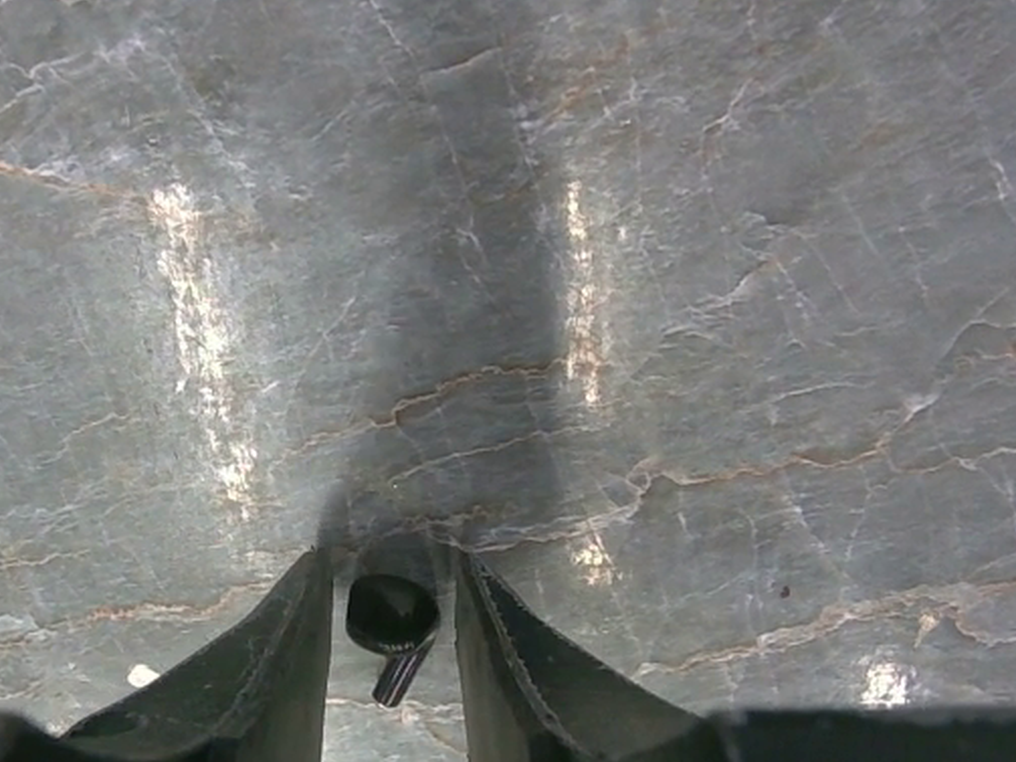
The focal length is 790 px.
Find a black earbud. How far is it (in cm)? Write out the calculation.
Pixel: (392, 615)
Edge pixels: (352, 639), (433, 639)
Apparent size = 433 - 352 = 81 px
Physical size ≈ 1.5 cm
Distance from the camera = focal length × physical size / apparent size = 790 × 1.5 / 81 = 14.6 cm
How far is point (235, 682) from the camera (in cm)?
8.7
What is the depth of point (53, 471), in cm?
14.9
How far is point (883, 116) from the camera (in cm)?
11.7
